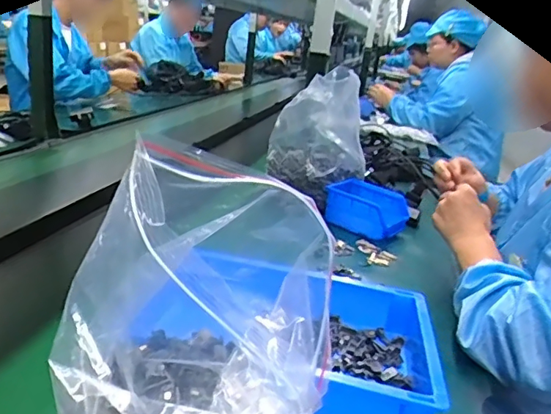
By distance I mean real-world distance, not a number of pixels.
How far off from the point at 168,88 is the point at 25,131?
1306mm

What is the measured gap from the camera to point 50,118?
4.493ft

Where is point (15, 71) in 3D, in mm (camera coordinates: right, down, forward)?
(-991, -514, 2004)

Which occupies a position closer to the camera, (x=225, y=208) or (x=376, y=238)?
(x=225, y=208)

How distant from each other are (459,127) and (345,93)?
143.7 centimetres

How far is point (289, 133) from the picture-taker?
3.595 ft

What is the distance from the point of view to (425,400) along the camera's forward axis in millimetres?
447

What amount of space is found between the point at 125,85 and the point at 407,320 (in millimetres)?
1784

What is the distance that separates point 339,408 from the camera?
471 mm

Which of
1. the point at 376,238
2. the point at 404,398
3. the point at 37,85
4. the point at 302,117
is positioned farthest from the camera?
the point at 37,85

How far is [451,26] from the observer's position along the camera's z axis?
2.054 m

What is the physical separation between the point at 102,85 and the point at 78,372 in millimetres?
1899

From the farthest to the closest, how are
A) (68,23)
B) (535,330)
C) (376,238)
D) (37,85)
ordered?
(68,23), (37,85), (376,238), (535,330)

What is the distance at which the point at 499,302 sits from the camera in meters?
0.614

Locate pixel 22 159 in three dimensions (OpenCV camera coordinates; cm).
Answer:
(-61.6, -11.5, 128.3)

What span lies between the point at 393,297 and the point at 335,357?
0.371ft

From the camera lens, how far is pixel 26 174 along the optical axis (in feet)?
4.268

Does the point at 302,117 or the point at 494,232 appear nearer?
the point at 494,232

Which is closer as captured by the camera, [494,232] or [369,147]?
[494,232]

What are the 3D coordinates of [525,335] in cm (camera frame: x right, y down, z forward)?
(27.1, 13.9, 57.1)

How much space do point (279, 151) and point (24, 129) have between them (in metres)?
0.739

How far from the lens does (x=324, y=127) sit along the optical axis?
1136 millimetres

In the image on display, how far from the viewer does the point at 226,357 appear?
0.404 metres
